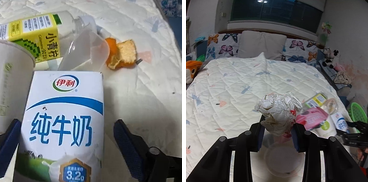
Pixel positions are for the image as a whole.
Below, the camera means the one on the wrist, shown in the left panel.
[request] Find the real distance, not the image one, between the yellow-labelled bottle located at (38, 35) and the spot at (126, 57).
[reply] approx. 4.4 inches
[request] Kindly provide the distance between the spot at (63, 4) and the milk carton located at (64, 131).
[reply] approx. 10.8 inches
[request] Depth-wise, which is further back, the yellow-labelled bottle located at (38, 35) or the milk carton located at (64, 131)?
[reply] the yellow-labelled bottle
[request] How far away from the viewer does the spot at (167, 16) sit?
[reply] approx. 35.0 inches
[request] How far does the spot at (52, 99) lie from the point of view of this shot?
[reply] approx. 4.4 inches
[request] Is the spot at (156, 28) more remote from the camera than the spot at (126, 57)? Yes or no?
[reply] yes
[request] From the camera, how far is the spot at (13, 57)?
[reply] approx. 4.5 inches
